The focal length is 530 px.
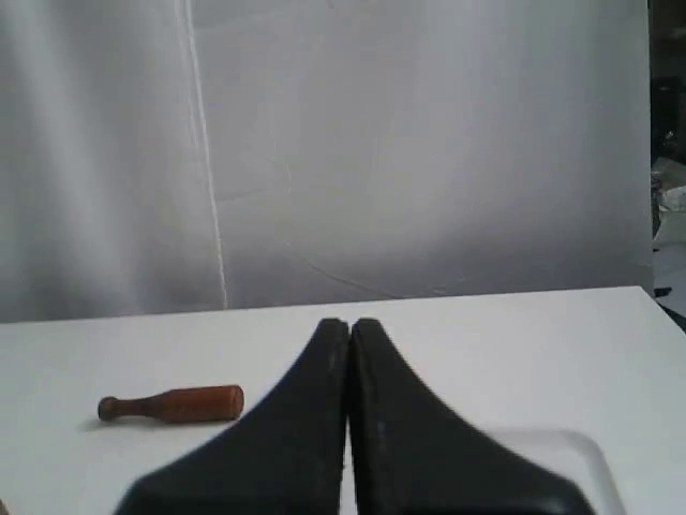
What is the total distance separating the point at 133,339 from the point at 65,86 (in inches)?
15.04

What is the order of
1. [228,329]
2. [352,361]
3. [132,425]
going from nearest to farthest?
[352,361], [132,425], [228,329]

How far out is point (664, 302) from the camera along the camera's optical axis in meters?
0.861

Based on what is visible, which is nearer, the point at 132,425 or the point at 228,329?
the point at 132,425

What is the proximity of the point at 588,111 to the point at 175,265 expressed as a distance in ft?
2.136

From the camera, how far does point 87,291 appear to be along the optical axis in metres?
0.856

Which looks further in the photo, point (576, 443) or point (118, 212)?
point (118, 212)

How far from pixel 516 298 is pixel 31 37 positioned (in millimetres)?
762

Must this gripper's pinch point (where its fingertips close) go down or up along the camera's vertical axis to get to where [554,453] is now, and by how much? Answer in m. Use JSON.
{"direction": "down", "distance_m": 0.137}

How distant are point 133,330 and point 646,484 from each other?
607 mm

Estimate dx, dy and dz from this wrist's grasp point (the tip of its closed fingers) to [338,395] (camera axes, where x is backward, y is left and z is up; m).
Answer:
(0.036, 0.002, 0.009)

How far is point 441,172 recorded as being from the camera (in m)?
0.775

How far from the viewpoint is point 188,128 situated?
30.84 inches

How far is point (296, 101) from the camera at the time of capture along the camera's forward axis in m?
0.765

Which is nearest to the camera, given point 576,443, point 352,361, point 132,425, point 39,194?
point 352,361

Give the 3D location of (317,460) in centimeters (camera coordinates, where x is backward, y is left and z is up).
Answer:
(-6.2, 0.3, -2.6)

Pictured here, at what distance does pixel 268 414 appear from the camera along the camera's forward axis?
0.248ft

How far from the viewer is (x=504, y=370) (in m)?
0.535

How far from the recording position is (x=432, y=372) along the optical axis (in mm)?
546

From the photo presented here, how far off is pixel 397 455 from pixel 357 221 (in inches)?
29.18

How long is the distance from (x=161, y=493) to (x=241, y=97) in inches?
29.97

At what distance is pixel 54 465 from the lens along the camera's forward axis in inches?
18.70

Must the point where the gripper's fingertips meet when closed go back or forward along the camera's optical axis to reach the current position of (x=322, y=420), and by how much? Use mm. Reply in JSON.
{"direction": "back", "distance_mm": 46}

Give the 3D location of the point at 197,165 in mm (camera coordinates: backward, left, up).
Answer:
(-798, 218, 106)

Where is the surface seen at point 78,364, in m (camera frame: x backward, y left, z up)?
(-0.647, 0.320, -0.155)

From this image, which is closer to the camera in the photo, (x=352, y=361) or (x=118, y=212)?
(x=352, y=361)

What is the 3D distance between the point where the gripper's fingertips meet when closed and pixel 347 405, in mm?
17
